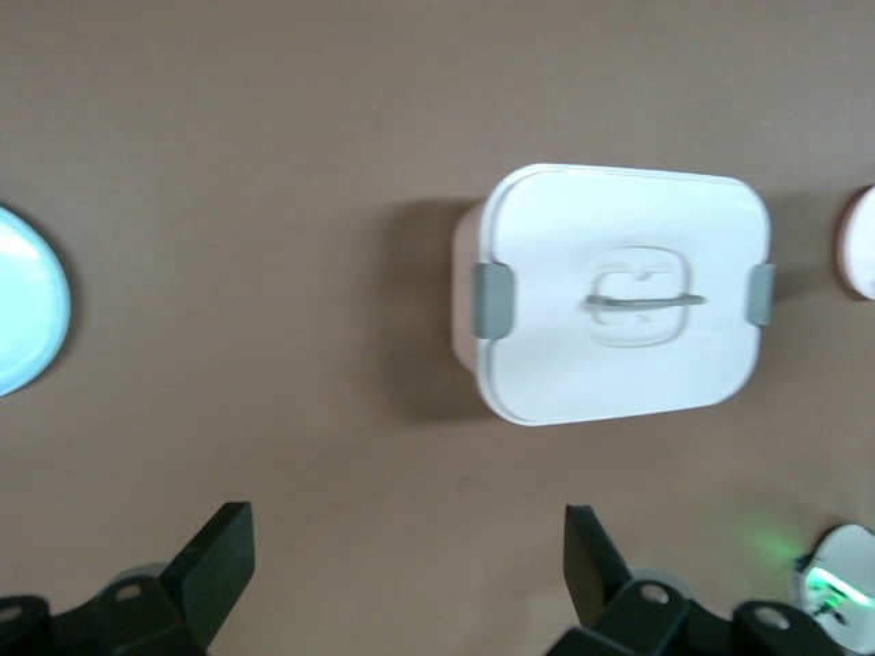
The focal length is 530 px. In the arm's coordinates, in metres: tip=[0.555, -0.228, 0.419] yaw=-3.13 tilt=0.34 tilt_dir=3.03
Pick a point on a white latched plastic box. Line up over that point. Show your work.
White latched plastic box: at (611, 287)
Going straight down, the gripper lands at: (300, 346)
Gap right in the picture ≈ 0.274 m
Gap up in the picture ≈ 0.059 m
Picture right, in the arm's axes = (cos(yaw), sin(yaw)) = (cos(-3.13), sin(-3.13)) = (-1.000, -0.012)
Picture up, in the arm's axes = (-sin(yaw), cos(yaw)) = (0.012, -1.000)
Move = gap right × picture right + gap up × picture up = 0.274 × (-1.000, -0.012) + 0.059 × (0.012, -1.000) = (-0.273, -0.062) m
Target = tip + move = (0.555, -0.228) + (-0.273, -0.062) = (0.282, -0.290) m
Distance to move = √((-0.273)² + (-0.062)²) = 0.280 m
Lined up before moving (within 0.02 m)? 0.280 ≥ 0.02, so no
